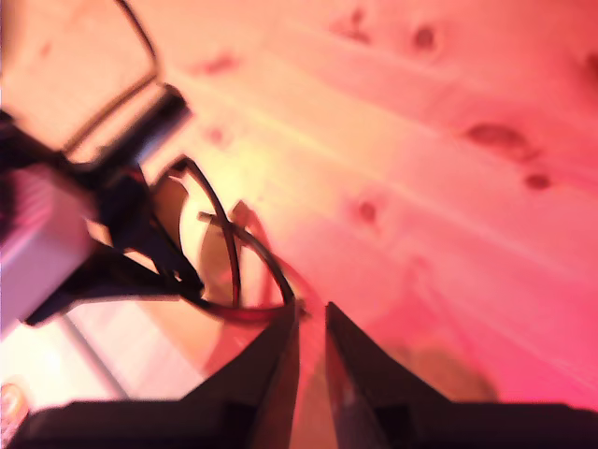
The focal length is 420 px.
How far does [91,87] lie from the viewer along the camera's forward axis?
0.466 metres

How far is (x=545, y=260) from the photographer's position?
23.3 centimetres

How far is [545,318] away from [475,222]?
65 mm

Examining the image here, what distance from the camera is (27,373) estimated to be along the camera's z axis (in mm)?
320

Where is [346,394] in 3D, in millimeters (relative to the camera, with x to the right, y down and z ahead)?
(9, 38, 96)

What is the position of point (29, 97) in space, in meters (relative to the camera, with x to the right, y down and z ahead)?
(-0.327, -0.153, 0.503)

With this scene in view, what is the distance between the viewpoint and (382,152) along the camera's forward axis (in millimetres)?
299

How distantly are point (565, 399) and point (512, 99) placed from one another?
0.185 m

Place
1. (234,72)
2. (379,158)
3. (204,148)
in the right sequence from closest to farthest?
(379,158) → (204,148) → (234,72)

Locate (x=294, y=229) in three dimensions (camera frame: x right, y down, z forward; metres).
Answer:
(-0.007, 0.002, 0.297)

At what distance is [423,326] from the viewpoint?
0.790ft

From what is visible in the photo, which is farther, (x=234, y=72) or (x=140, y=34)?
(x=140, y=34)

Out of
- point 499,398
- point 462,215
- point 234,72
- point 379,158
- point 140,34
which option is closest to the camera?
point 499,398

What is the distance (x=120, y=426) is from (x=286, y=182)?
0.270 meters

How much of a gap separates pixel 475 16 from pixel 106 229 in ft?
0.983

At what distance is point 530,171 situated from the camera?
256 mm

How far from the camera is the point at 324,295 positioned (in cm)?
26.9

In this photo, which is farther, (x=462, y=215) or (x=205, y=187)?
(x=205, y=187)

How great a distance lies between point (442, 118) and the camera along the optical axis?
0.294m

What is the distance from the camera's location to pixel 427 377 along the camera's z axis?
0.230 m

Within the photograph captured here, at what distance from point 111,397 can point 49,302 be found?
0.119 metres

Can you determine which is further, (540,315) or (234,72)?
(234,72)

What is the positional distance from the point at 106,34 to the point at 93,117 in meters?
0.133
